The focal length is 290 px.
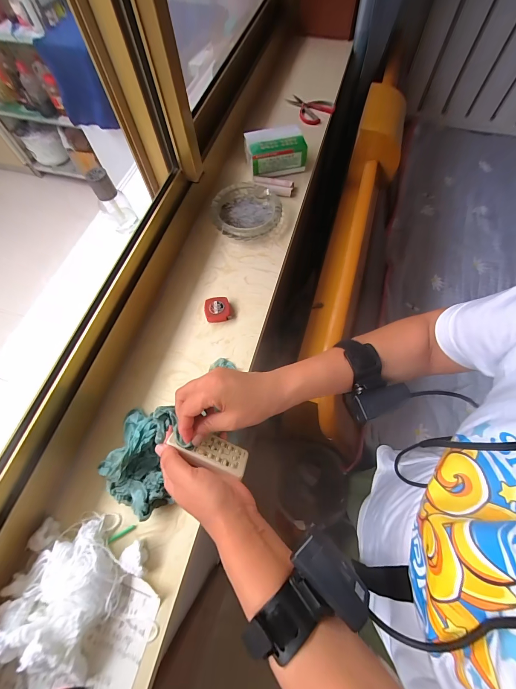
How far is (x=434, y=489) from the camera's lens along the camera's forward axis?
249 mm

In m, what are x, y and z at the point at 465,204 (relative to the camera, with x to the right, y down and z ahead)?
(1.019, -0.684, 1.411)

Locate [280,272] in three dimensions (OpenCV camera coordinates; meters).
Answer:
(0.046, -0.150, 0.596)

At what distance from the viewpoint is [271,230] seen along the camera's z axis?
0.627 metres

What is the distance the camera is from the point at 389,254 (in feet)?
3.671

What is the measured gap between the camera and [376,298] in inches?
44.14

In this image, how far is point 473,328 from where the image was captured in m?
0.295

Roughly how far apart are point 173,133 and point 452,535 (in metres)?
0.658

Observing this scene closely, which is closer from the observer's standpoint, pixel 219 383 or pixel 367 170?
pixel 219 383

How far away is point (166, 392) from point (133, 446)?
0.111 metres

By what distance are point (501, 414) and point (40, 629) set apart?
1.723ft

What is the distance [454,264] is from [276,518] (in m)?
1.268

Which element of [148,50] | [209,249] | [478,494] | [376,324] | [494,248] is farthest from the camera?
[494,248]

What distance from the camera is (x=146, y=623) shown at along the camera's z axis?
372 mm

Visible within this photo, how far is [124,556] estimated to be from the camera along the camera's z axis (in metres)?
0.382

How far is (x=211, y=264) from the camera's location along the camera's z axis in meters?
0.603

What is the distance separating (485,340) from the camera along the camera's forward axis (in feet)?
0.933

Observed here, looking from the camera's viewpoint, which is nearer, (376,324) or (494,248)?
(376,324)

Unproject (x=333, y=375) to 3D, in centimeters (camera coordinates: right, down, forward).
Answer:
(8.8, 3.6, 33.4)

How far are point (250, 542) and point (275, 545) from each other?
2.7cm

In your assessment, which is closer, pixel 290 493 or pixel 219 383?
pixel 219 383

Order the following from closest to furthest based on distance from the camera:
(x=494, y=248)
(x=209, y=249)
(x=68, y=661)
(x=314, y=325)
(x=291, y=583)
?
(x=291, y=583) → (x=68, y=661) → (x=209, y=249) → (x=314, y=325) → (x=494, y=248)

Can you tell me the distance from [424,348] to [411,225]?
4.018ft
